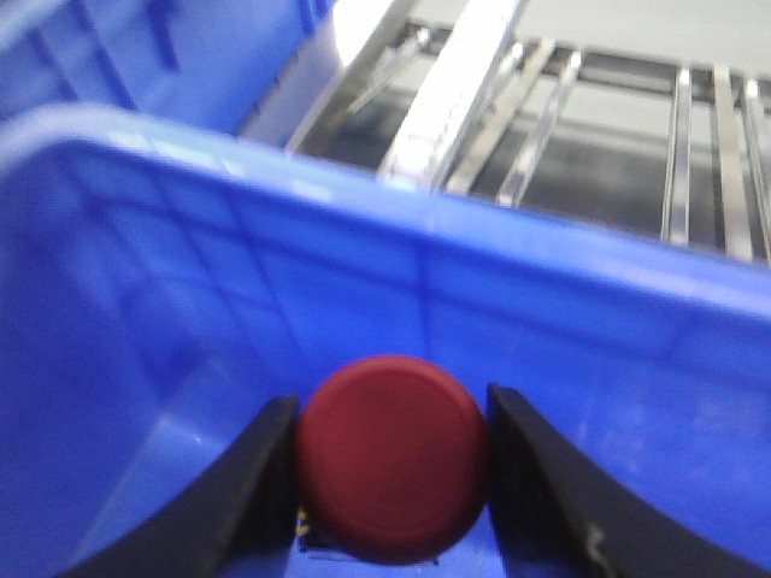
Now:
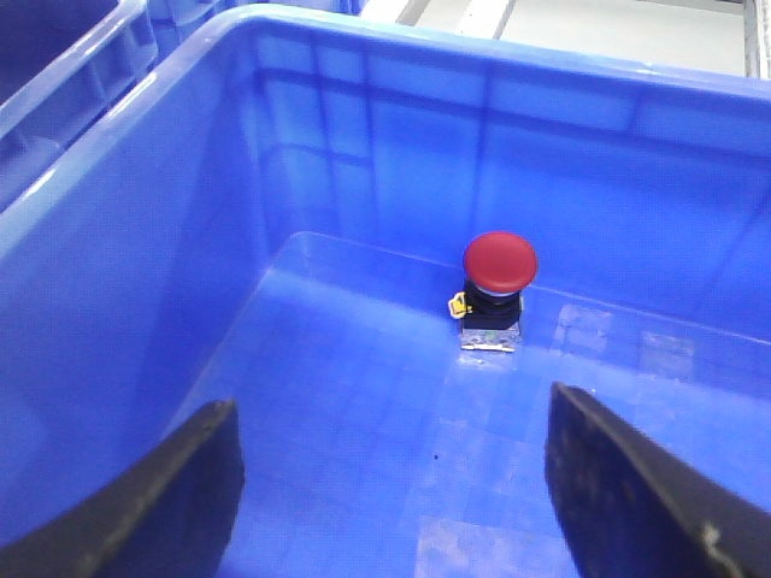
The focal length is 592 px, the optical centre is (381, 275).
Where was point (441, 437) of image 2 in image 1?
out of view
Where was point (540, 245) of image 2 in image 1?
hidden
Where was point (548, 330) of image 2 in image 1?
hidden
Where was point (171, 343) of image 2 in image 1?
out of view
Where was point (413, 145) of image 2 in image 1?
[330, 305]
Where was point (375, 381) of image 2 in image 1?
out of view
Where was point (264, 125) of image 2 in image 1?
[119, 262]
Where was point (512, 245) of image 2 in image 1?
hidden
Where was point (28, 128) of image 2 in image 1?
out of view
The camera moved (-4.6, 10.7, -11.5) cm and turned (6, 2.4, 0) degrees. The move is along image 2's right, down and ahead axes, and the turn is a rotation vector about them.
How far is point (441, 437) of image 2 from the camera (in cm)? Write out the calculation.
In image 1: out of view, so can't triangulate
Depth ~ 32.8 cm
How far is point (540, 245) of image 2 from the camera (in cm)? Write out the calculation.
In image 1: hidden, so can't triangulate
Depth ~ 35.7 cm
